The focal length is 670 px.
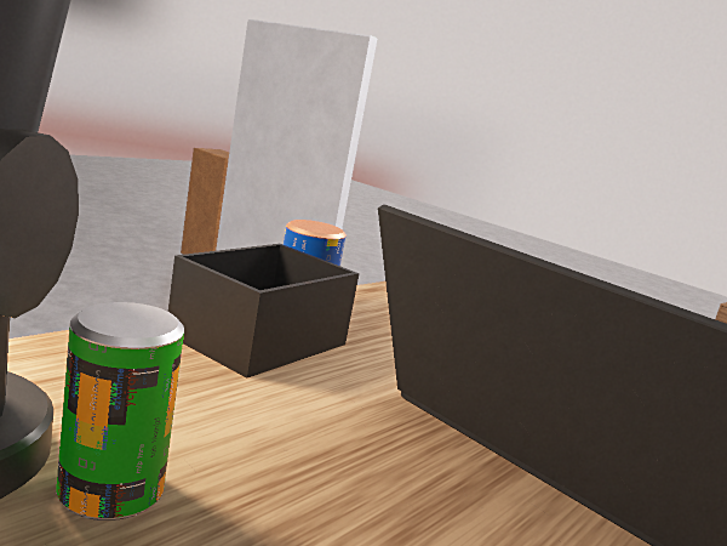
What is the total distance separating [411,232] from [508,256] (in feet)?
0.31

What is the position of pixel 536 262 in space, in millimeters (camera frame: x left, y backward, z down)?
(-118, -458, -7)

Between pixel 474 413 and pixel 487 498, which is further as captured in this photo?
pixel 474 413

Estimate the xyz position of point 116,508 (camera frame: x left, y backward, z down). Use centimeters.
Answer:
(15.0, -41.0, 14.3)

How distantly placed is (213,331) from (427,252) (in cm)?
24.3

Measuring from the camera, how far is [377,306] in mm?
927

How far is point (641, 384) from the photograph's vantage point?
1.439ft

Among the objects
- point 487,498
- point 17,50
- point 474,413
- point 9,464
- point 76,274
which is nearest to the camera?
point 17,50

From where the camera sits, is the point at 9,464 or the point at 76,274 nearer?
the point at 9,464

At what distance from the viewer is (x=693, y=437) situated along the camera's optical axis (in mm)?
428

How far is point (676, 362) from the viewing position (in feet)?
1.35

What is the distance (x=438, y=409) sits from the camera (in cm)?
62.6

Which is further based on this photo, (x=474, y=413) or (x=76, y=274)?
(x=76, y=274)

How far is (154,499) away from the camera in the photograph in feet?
1.41

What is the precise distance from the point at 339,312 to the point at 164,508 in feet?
1.10

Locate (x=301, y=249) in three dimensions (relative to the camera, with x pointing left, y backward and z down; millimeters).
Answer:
(74, -794, -28)

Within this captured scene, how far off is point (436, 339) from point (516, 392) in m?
0.08

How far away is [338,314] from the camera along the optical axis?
737 mm

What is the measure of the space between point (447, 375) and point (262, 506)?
207mm

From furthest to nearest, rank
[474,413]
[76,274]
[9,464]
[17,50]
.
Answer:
[76,274], [474,413], [9,464], [17,50]

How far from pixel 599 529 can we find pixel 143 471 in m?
0.33

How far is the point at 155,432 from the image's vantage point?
1.347 feet

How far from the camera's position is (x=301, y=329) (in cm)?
68.7
